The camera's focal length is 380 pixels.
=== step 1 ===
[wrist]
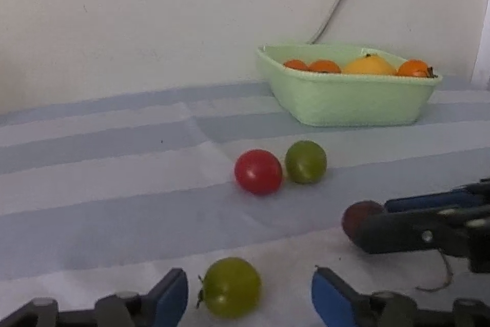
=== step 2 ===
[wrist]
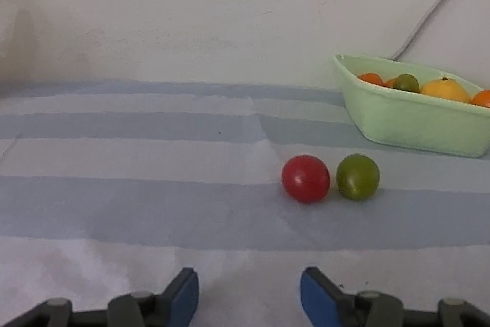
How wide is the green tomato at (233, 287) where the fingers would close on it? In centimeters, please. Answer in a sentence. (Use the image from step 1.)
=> The width of the green tomato at (233, 287) is 2.6cm.
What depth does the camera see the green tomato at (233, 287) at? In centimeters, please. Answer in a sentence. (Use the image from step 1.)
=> Measured from the camera, the green tomato at (233, 287) is 15.6cm away.
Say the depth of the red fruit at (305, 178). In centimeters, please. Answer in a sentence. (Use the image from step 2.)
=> In camera coordinates, the red fruit at (305, 178) has a depth of 22.5cm.
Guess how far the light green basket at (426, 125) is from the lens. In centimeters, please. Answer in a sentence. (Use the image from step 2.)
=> From where the picture was taken, the light green basket at (426, 125) is about 30.4cm away.
